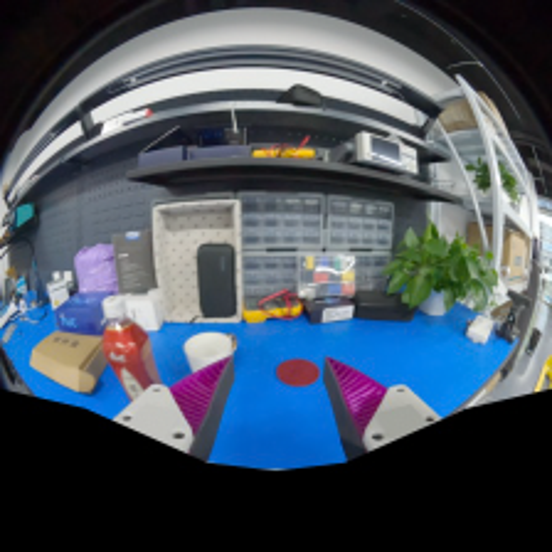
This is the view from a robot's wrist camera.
Point to the blue tabletop, then give the depth in cm. It may not be in the frame, in which case answer "not visible".
(370, 346), 49.0 cm
Can you tell how far the red round coaster is from the camera? (in cm)
It may not be in the frame, in which case answer "not visible".
The depth is 40.7 cm.
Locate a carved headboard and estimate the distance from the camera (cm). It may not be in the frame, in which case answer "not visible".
not visible
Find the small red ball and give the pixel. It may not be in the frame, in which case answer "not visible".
not visible
Camera-to-pixel (237, 410) range? (in cm)
Close to 30.6 cm.
I'm checking: pixel (274, 299) further than 170 cm from the camera?
nope
